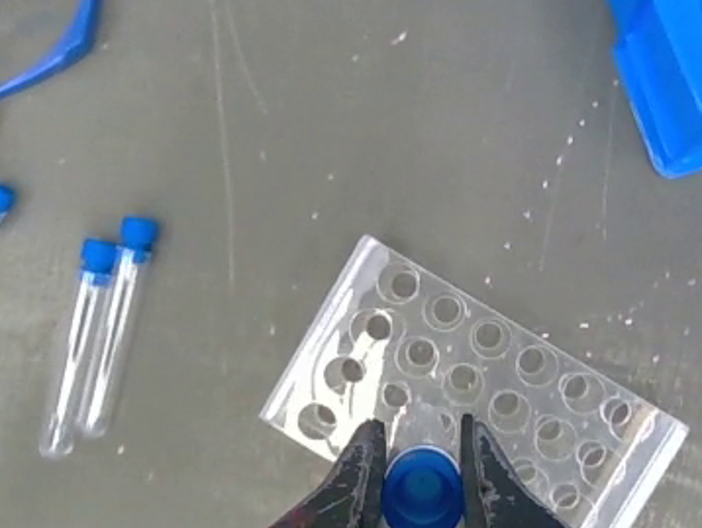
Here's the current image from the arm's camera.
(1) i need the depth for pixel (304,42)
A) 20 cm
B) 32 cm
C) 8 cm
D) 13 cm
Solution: B
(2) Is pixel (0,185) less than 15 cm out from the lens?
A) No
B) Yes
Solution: A
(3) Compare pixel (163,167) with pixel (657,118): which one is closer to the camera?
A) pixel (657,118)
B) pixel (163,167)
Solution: A
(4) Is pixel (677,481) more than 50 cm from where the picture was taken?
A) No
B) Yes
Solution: A
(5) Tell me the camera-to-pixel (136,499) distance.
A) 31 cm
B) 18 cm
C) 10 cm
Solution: A
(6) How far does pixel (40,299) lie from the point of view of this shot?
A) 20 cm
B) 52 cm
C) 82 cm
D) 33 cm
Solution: D
